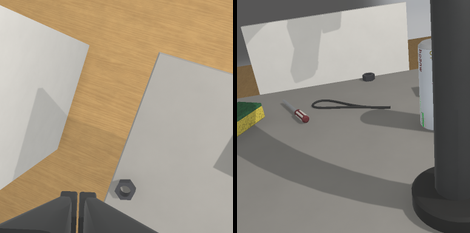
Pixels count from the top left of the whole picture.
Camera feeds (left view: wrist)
Relative to the hand, does the nut at (122, 194) fall on the left or right?
Right
What depth does the camera see the nut at (122, 194) at?
39.1 centimetres
